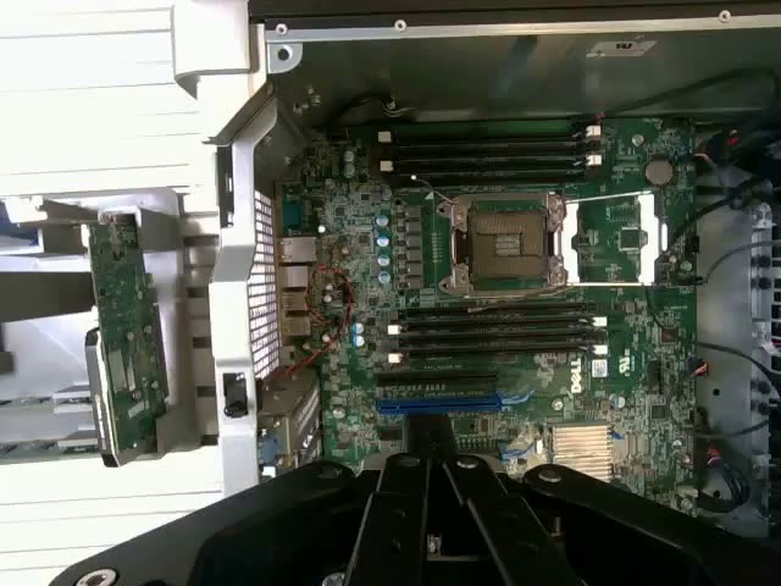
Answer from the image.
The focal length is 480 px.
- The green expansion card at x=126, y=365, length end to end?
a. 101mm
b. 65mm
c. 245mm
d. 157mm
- d. 157mm
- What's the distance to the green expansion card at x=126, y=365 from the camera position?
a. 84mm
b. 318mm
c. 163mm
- b. 318mm
